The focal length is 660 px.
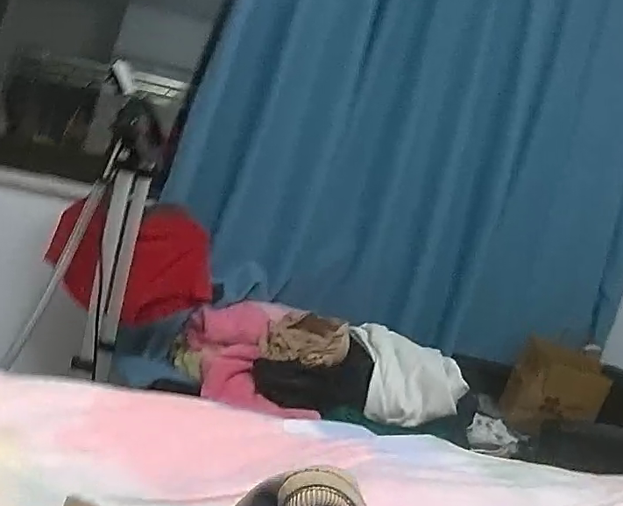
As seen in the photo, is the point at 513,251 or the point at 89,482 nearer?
the point at 89,482

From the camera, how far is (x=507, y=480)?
84.4cm

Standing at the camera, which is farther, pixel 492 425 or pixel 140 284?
pixel 492 425

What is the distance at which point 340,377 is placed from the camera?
1.475 metres

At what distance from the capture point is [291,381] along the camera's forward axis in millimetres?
1477

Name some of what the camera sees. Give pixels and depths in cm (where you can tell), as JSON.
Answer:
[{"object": "cardboard box", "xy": [562, 391], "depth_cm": 187.7}, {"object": "tripod", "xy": [116, 238], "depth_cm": 125.3}, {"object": "tan garment", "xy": [316, 494]}]

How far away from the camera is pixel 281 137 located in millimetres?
1820

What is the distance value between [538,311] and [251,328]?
1043 millimetres

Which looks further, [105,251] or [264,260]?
[264,260]

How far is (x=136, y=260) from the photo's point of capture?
1456 millimetres

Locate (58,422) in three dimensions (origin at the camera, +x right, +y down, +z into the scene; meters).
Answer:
(-0.257, 0.166, 0.612)

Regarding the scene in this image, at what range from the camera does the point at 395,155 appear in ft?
6.346

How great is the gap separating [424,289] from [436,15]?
857mm

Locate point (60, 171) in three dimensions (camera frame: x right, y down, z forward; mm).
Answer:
(-712, -251, 1778)

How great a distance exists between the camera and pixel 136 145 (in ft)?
3.962

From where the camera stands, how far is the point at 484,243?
2009 millimetres

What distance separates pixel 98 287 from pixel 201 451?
700 mm

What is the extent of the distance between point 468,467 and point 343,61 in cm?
129.9
